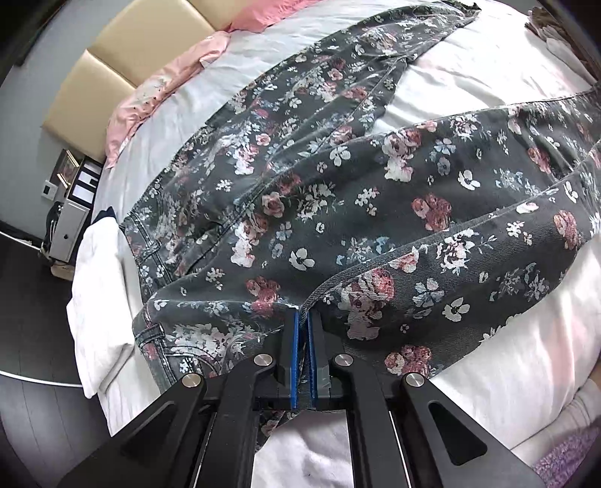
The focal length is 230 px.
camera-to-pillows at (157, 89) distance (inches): 22.4
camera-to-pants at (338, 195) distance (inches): 5.8
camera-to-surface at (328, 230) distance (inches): 5.8
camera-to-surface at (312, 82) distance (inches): 9.1
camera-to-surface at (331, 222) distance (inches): 5.8
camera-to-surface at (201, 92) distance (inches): 16.8
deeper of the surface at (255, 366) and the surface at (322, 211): surface at (322, 211)
